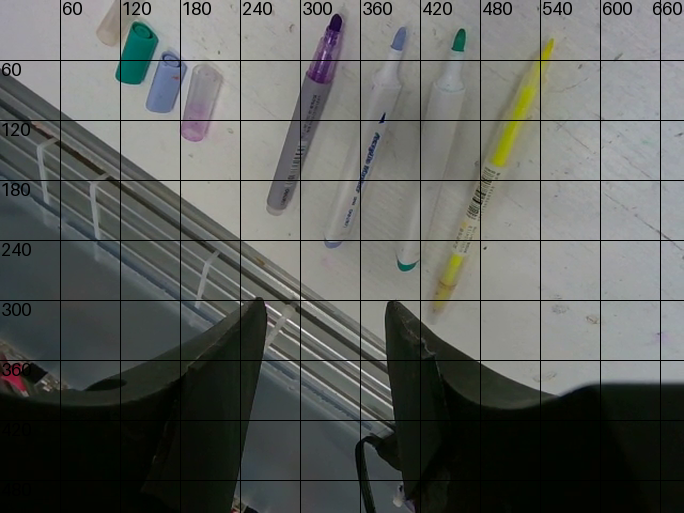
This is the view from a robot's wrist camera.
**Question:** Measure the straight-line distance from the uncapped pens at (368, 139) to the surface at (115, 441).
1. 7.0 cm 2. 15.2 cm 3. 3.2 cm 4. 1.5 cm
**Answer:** 2

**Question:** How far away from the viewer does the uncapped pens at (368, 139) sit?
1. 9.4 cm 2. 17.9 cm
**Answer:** 2

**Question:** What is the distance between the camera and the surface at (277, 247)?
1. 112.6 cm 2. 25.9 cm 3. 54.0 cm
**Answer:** 2

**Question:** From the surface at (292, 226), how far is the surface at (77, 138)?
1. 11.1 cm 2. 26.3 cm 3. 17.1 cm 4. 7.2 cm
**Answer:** 3

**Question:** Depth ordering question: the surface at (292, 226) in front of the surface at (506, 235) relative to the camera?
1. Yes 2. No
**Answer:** 2

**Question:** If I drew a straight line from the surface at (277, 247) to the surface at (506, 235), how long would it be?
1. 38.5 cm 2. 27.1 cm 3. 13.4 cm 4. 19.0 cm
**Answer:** 3

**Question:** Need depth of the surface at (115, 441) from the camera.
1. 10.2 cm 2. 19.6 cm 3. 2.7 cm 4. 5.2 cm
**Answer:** 4

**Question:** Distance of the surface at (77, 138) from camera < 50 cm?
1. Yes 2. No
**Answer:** 1

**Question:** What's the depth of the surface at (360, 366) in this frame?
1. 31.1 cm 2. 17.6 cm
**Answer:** 1

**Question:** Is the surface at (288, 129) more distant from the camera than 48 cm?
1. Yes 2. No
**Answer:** 2

